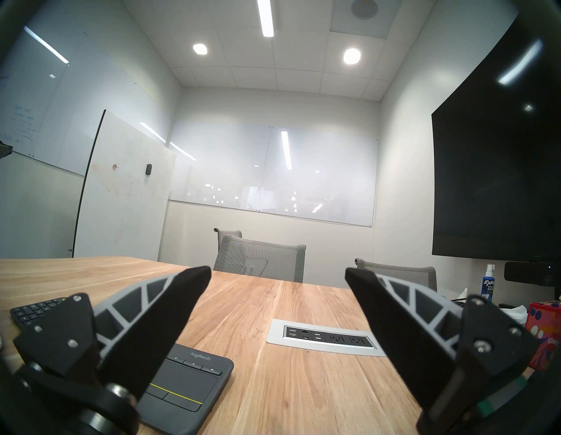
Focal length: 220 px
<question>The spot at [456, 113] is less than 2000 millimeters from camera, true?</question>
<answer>yes</answer>
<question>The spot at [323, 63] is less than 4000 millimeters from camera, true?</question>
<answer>yes</answer>
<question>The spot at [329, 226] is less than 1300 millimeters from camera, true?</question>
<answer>no</answer>
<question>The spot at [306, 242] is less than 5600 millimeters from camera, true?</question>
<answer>yes</answer>
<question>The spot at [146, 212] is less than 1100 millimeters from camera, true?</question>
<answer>no</answer>
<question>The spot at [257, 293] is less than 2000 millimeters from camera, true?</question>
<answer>yes</answer>
